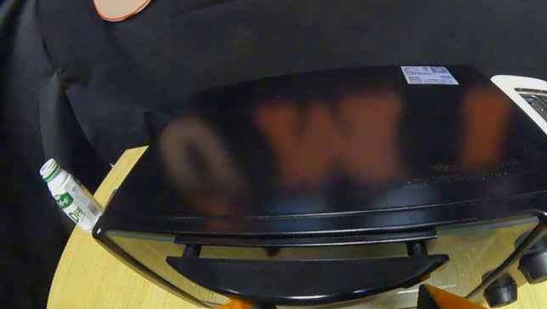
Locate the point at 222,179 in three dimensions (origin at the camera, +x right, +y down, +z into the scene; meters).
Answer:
(-0.029, 0.015, 0.154)

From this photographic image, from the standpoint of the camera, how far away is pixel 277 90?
23.5cm

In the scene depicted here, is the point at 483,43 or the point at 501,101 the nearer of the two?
the point at 501,101

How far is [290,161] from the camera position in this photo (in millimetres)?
151

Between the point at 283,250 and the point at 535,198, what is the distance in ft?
0.40

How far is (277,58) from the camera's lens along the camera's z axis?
0.56 metres

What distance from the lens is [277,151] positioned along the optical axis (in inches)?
6.37

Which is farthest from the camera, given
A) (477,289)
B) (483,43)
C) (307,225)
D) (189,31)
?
(189,31)

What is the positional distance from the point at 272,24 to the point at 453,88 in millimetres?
433

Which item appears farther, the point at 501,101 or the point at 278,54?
the point at 278,54

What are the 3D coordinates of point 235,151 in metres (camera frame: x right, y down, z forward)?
(-0.024, -0.003, 0.174)

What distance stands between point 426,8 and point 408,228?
51.8 centimetres

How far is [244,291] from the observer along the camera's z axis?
0.10 meters

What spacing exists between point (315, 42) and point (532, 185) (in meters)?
0.51

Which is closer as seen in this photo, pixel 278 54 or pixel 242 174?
pixel 242 174

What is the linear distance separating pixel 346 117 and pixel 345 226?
9.3 cm

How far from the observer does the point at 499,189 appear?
3.75 inches

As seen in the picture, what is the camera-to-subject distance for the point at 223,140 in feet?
0.62

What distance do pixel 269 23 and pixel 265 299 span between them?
1.811 ft

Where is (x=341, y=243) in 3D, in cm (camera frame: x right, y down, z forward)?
(2.6, 4.1, 10.4)

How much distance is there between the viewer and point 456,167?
0.11 metres

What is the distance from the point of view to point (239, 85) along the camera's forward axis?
273mm

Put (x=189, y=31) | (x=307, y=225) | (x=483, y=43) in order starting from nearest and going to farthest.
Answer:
(x=307, y=225), (x=483, y=43), (x=189, y=31)
